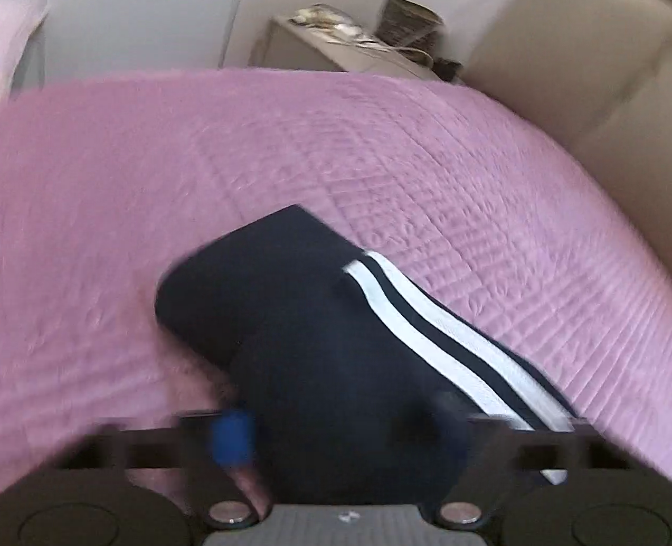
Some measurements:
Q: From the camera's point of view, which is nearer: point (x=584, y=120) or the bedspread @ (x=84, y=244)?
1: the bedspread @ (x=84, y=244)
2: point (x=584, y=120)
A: 1
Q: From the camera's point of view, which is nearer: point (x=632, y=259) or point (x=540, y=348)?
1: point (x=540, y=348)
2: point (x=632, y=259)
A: 1
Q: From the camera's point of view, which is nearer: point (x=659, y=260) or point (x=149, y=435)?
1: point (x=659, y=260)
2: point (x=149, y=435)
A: 2
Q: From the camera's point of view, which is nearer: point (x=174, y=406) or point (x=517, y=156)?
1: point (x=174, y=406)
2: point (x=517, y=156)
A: 1
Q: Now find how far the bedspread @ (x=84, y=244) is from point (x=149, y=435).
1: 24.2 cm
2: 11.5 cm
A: 2
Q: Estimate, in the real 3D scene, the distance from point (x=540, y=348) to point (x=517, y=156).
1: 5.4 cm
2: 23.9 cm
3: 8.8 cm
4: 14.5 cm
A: 2
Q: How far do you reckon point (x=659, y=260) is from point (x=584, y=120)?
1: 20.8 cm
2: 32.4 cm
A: 1
